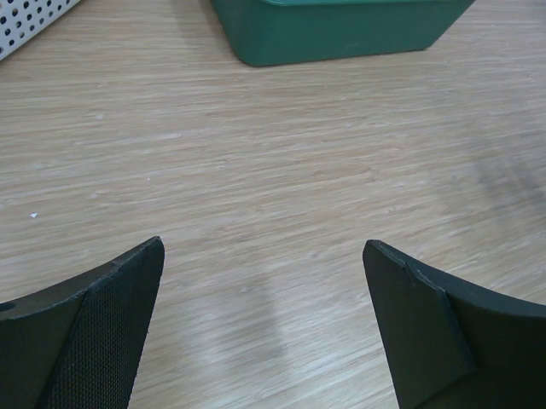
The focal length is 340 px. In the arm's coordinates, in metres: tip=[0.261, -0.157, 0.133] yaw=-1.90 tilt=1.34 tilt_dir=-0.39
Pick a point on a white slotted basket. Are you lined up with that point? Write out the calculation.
White slotted basket: at (23, 17)
Spot straight below the gripper: (227, 297)
Error right in the image ≈ -0.180 m
Error up in the image ≈ 0.202 m
Image right, in the arm's axes = (cos(yaw), sin(yaw)) = (cos(-1.90), sin(-1.90)) = (-0.323, -0.946)
Image up, in the arm's axes = (-sin(yaw), cos(yaw)) = (0.946, -0.323)
Move = error right × image right + error up × image up = -0.180 × (-0.323, -0.946) + 0.202 × (0.946, -0.323) = (0.249, 0.105) m
Goal = tip + move = (0.261, -0.157) + (0.249, 0.105) = (0.510, -0.052) m
Distance to move = √(0.249² + 0.105²) = 0.270 m
Lined up (within 0.02 m)? 0.270 ≥ 0.02, so no
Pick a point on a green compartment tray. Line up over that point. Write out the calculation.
Green compartment tray: at (270, 31)
Spot straight below the gripper: (227, 297)
Error right in the image ≈ 0.017 m
Error up in the image ≈ 0.229 m
Image right, in the arm's axes = (cos(yaw), sin(yaw)) = (cos(-1.90), sin(-1.90)) = (-0.323, -0.946)
Image up, in the arm's axes = (-sin(yaw), cos(yaw)) = (0.946, -0.323)
Move = error right × image right + error up × image up = 0.017 × (-0.323, -0.946) + 0.229 × (0.946, -0.323) = (0.211, -0.090) m
Goal = tip + move = (0.261, -0.157) + (0.211, -0.090) = (0.472, -0.247) m
Distance to move = √(0.211² + (-0.090)²) = 0.229 m
Already lined up (within 0.02 m)? 0.229 ≥ 0.02, so no
